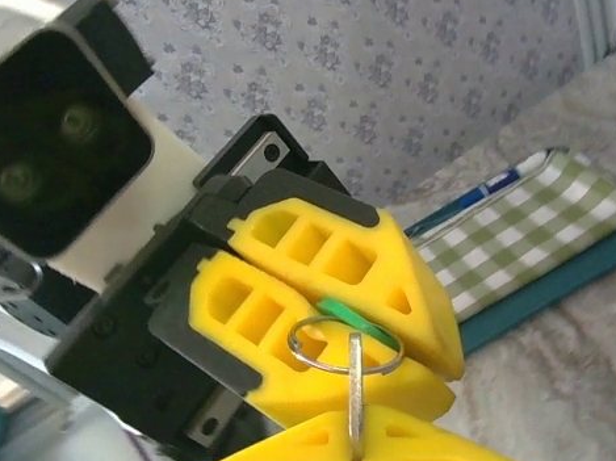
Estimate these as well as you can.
Tell the distance of the fingers tips to the keys seen at (344, 314).

The gap is 0.026 m.

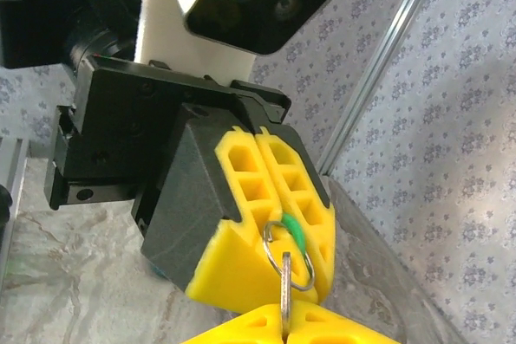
Tell the distance of the fingers tips to the keys seen at (296, 231).

The gap is 0.029 m.

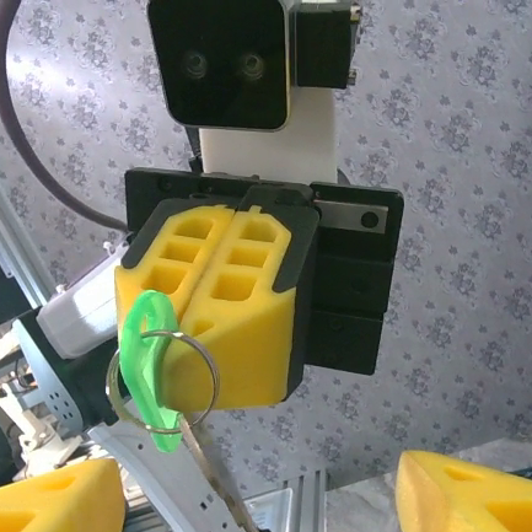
Tell the distance of the fingers tips to the green key seen at (149, 387).

The gap is 0.031 m.

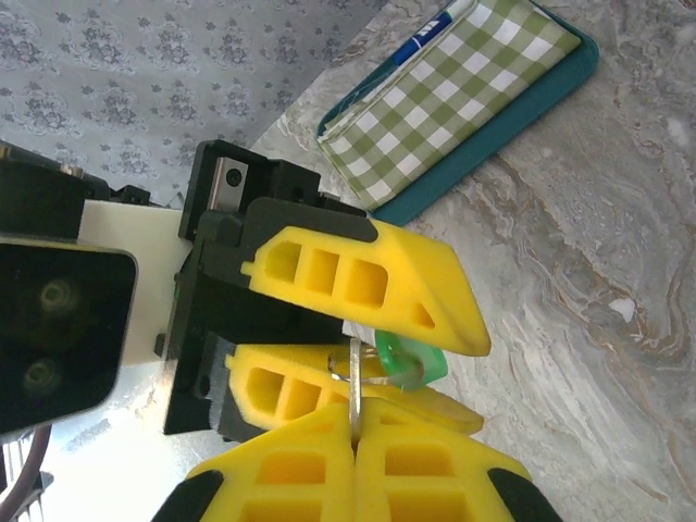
Tell the distance of the fingers tips to the green keys seen at (411, 362).

The gap is 0.027 m.

